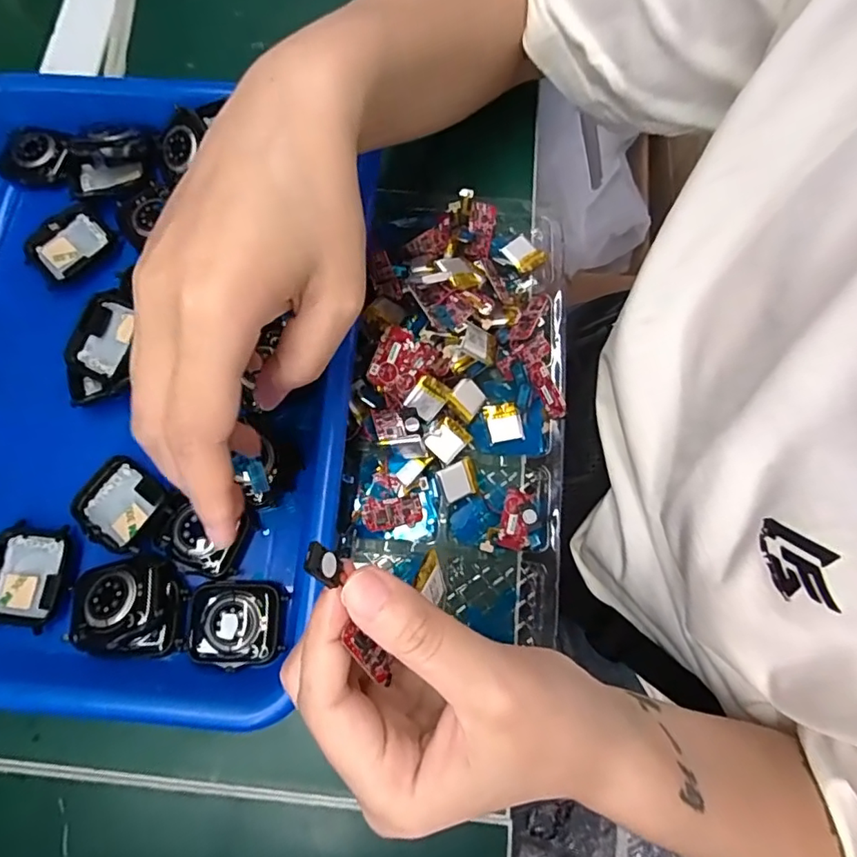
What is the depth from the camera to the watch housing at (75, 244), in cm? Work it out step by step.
Edges: (40, 271), (99, 216)
True size across the line of sight ≈ 4.5 cm
Size in the image = sqrt((99 - 40)^2 + (271 - 216)^2) = 81 px
Focal length ≈ 550 px
Depth = focal length * true size / size in the image = 550 * 4.5 / 81 = 30.6 cm
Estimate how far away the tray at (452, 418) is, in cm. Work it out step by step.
Edges: (469, 188), (458, 619)
True size across the line of sight ≈ 22.3 cm
Size in the image = sqrt((469 - 458)^2 + (619 - 188)^2) = 431 px
Depth = focal length * true size / size in the image = 550 * 22.3 / 431 = 28.5 cm
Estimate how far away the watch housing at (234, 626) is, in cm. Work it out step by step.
Edges: (189, 625), (281, 625)
True size across the line of sight ≈ 4.2 cm
Size in the image = 281 - 189 = 92 px
Depth = focal length * true size / size in the image = 550 * 4.2 / 92 = 25.1 cm
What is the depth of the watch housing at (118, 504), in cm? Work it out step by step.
Edges: (151, 474), (91, 540)
True size across the line of sight ≈ 4.3 cm
Size in the image = sqrt((151 - 91)^2 + (540 - 474)^2) = 89 px
Depth = focal length * true size / size in the image = 550 * 4.3 / 89 = 26.6 cm
